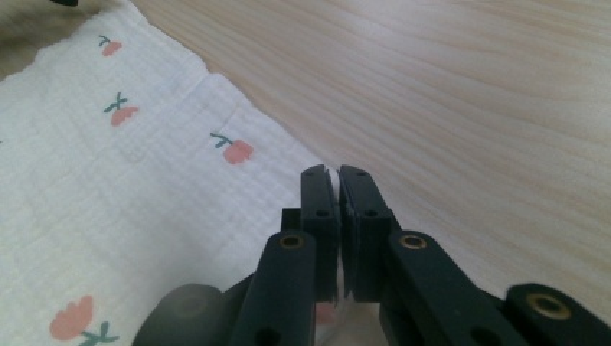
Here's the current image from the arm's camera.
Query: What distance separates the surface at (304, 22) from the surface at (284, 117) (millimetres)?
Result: 76 mm
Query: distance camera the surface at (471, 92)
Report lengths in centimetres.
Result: 14.2 cm
